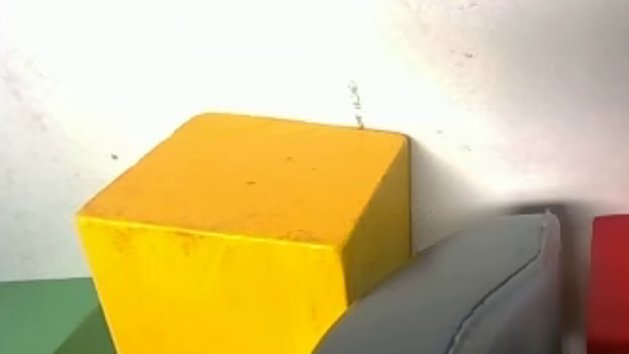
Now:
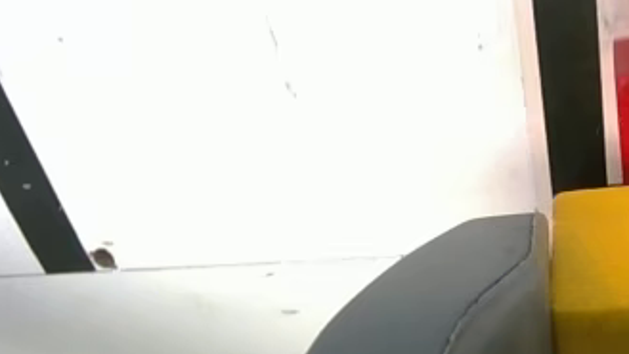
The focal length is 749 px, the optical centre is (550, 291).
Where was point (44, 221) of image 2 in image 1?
out of view
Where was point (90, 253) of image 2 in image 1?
out of view
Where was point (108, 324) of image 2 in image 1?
out of view
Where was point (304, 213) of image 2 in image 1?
out of view
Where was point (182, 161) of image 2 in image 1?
out of view
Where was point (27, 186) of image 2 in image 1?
out of view
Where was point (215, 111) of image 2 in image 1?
out of view
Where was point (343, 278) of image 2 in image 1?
out of view
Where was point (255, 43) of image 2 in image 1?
out of view
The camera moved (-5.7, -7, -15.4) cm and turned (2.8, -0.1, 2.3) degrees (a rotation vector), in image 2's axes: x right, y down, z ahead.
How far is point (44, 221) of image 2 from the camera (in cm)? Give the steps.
Same point in image 1: out of view, so can't triangulate
Depth by eye ≈ 26.0 cm
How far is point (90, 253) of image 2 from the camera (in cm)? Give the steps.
Same point in image 1: out of view, so can't triangulate
Depth by eye ≈ 26.6 cm
